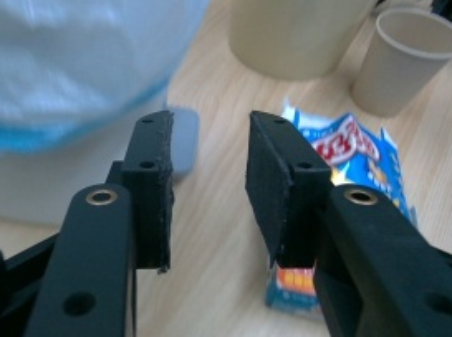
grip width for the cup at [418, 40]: 6.5 cm.
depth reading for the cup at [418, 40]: 34.5 cm.
